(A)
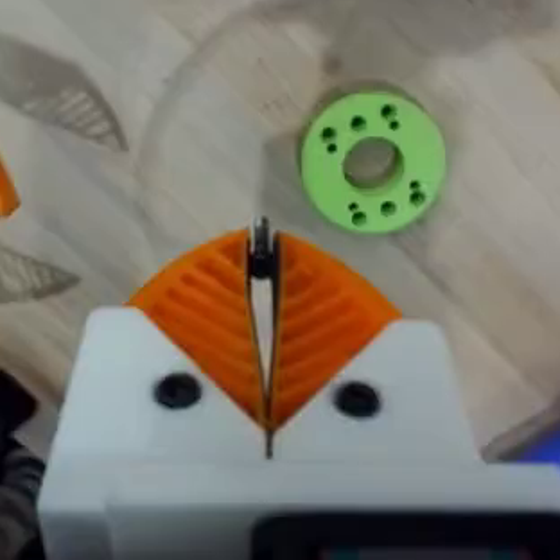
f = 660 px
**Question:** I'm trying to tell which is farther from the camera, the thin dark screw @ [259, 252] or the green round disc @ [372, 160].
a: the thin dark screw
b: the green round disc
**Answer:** b: the green round disc

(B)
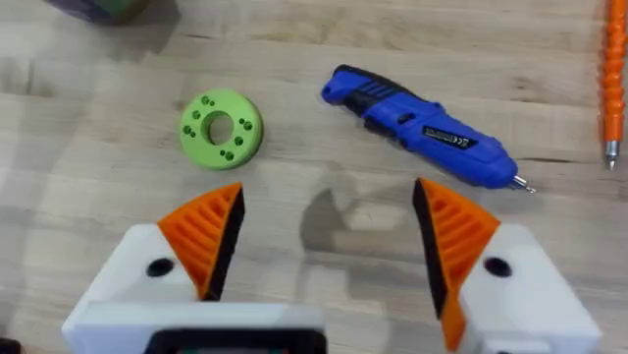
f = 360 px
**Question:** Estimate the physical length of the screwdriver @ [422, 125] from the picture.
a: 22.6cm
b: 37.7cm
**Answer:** a: 22.6cm

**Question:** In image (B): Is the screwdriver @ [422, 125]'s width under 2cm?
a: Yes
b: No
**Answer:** b: No

